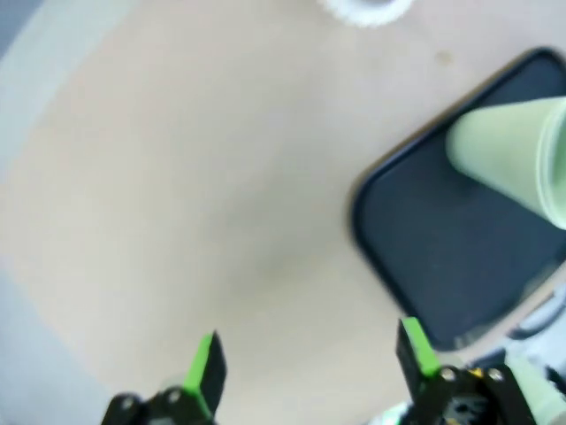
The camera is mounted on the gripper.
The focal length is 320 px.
Camera distance of the surface at (405, 79)? (Unit: cm) Return JSON.
=> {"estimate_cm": 27.0}
How far off is the mint cup at (518, 159) from whoever took this picture? (Unit: cm) Return JSON.
=> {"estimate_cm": 17.3}
Which lies at the greater depth: the surface at (169, 410) or the surface at (136, 296)? Return JSON.
=> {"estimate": "surface at (136, 296)"}
